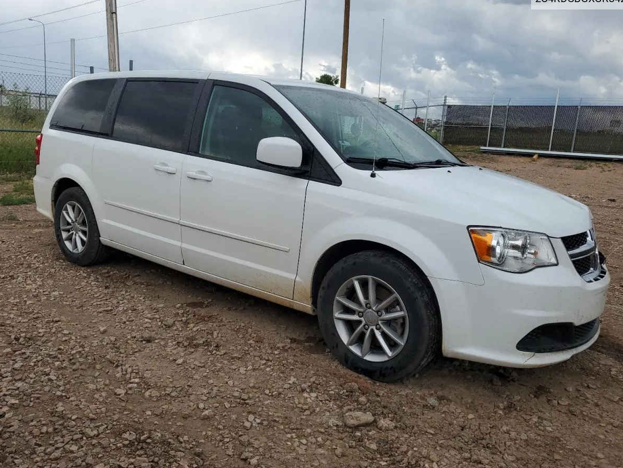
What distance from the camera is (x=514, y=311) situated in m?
2.90

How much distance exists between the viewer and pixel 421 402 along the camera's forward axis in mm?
3151

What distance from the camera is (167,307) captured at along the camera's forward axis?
174 inches

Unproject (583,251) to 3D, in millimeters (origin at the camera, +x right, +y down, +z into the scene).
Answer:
(1592, 101, 3219)

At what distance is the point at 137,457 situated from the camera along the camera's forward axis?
252 centimetres

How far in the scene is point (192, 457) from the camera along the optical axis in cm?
255

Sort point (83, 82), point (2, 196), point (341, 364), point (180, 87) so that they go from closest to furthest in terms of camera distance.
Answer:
point (341, 364), point (180, 87), point (83, 82), point (2, 196)

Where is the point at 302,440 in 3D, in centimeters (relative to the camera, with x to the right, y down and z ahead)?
(-4, 102, 275)

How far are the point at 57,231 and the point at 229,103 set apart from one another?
2.53 metres

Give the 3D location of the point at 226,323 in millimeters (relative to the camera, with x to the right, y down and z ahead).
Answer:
(-631, 667, 4138)

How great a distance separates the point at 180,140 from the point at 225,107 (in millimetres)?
461

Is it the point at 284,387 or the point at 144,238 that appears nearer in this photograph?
the point at 284,387

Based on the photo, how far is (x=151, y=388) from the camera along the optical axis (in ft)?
10.3

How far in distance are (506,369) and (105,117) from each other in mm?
3873

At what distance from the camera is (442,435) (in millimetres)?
2855

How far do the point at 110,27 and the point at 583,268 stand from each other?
1541cm

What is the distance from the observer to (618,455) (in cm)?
272

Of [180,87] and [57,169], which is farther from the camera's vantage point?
[57,169]

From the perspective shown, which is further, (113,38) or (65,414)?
(113,38)

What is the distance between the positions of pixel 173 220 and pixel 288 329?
3.99 feet

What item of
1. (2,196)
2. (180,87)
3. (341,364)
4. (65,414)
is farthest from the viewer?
(2,196)

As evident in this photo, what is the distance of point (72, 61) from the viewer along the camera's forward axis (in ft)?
60.5

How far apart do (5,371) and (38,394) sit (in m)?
0.38
